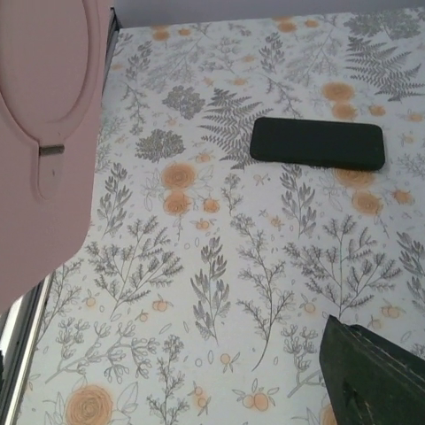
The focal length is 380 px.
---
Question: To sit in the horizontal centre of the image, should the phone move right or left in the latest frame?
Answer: left

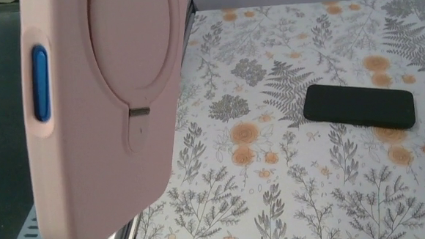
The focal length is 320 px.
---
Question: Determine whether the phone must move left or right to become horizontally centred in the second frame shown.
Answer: left

